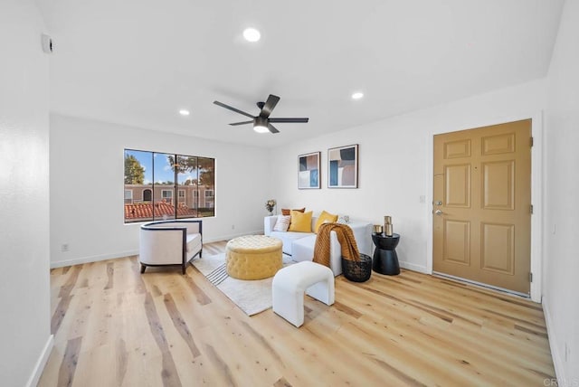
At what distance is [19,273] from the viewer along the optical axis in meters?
1.25

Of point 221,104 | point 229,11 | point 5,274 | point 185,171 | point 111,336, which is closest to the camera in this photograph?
point 5,274

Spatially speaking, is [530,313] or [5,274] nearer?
[5,274]

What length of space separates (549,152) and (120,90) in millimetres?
4694

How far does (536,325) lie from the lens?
2021mm

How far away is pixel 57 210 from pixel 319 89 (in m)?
4.50

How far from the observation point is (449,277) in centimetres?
305

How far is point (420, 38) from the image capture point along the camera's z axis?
1.75 metres

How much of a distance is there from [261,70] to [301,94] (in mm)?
701

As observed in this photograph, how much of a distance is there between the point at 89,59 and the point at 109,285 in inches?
105

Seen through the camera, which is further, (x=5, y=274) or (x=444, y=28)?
(x=444, y=28)

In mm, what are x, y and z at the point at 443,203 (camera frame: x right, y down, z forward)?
(2190, 148, 3088)

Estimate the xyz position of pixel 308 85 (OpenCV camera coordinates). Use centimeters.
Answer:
(23, -126, 254)

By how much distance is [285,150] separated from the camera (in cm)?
572

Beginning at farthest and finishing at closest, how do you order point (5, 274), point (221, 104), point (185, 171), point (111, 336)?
1. point (185, 171)
2. point (221, 104)
3. point (111, 336)
4. point (5, 274)

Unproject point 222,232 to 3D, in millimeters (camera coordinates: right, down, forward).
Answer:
(-1673, 977, 5398)

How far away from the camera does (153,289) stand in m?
2.77

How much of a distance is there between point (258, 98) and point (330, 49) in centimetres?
122

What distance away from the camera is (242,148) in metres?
5.70

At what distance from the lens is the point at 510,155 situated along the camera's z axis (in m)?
2.58

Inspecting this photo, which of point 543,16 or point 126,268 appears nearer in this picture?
point 543,16

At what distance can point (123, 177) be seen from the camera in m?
4.08

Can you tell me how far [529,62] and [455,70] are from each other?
64 cm
